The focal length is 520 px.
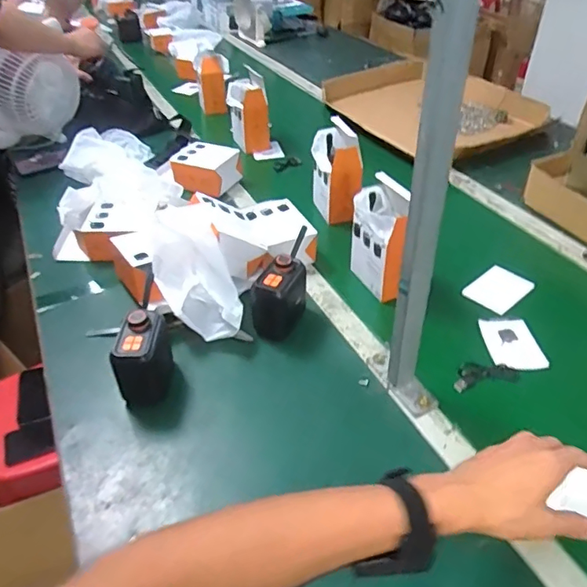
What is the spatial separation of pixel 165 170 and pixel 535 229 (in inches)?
29.36

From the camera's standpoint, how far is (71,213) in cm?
90.3

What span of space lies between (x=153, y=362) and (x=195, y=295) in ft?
0.343

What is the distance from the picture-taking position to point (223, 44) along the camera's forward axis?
1.786 meters

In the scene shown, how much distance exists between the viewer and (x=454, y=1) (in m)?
0.394

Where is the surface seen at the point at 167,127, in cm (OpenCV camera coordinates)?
(-31.6, -41.6, 129.3)

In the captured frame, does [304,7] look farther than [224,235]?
Yes

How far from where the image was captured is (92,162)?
1.037 meters

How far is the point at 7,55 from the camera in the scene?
1.033 meters

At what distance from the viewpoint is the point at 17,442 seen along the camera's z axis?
948 millimetres

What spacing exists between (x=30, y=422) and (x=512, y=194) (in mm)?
1023

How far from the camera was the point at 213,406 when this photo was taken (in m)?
0.639

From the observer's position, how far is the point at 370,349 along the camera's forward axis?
71.3 cm

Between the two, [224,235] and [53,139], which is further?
[53,139]

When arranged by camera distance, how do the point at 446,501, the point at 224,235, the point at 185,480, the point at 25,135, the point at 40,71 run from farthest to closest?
the point at 25,135 > the point at 40,71 > the point at 224,235 > the point at 185,480 > the point at 446,501

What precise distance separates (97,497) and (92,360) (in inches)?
8.53

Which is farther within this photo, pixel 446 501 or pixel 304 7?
pixel 304 7

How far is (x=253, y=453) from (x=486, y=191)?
2.365 ft

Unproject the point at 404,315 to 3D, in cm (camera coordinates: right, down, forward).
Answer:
(12.6, 2.5, 58.6)

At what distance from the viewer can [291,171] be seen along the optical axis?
1.153 meters

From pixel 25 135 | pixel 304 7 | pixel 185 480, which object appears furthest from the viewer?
pixel 304 7

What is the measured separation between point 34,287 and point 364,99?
1.024 metres

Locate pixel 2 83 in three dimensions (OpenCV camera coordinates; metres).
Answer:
(-0.611, -0.441, 1.084)
